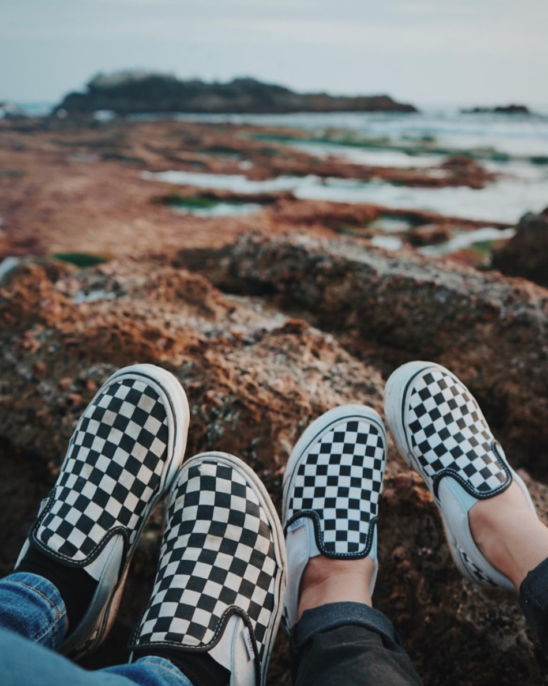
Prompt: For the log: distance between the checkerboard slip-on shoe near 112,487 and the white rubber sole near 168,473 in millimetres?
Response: 51 mm

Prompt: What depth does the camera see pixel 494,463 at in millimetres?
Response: 594 mm

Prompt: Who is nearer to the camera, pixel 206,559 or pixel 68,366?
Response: Pixel 206,559

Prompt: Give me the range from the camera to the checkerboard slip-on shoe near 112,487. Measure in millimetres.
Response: 577 mm

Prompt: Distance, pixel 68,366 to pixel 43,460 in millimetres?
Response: 96 mm

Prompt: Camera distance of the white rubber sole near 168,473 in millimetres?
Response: 597 mm

